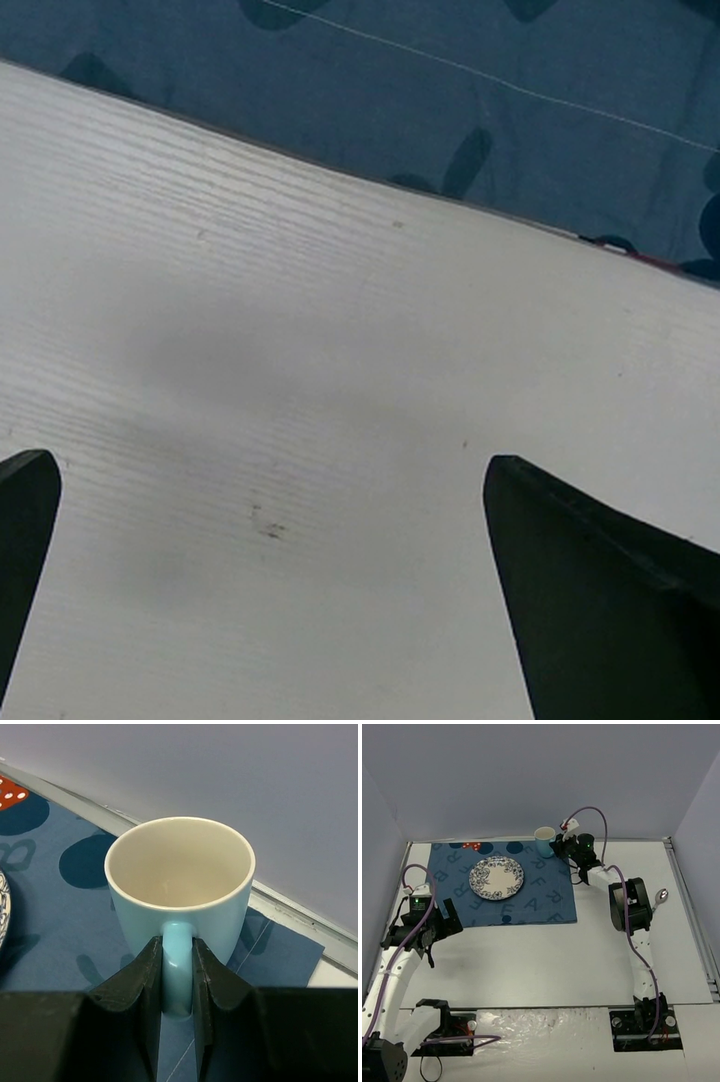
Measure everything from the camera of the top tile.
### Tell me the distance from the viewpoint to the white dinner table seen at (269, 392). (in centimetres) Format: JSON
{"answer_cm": 27.8}

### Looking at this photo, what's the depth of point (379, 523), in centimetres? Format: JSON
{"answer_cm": 29.4}

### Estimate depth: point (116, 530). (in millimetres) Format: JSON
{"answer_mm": 273}

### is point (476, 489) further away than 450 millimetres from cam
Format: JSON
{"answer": false}

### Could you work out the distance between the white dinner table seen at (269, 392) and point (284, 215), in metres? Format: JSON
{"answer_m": 0.067}

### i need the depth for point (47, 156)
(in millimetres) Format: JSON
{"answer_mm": 250}

